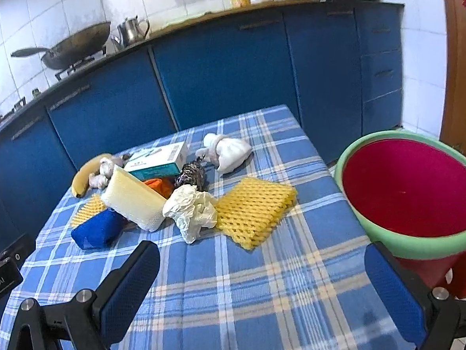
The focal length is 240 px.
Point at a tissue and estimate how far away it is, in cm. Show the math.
Pixel: (192, 210)
Opposite edges: (175, 223), (210, 194)
Size in pixels = √((210 − 175)² + (223 − 194)²) = 45 px
Physical size ≈ 4.8 cm
Depth = focal length × physical size ÷ size in pixels = 240 × 4.8 ÷ 45 = 25.6 cm
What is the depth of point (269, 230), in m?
0.24
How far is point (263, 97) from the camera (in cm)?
84.2
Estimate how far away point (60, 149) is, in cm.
56.5
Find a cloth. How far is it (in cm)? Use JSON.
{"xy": [286, 327], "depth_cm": 16.1}
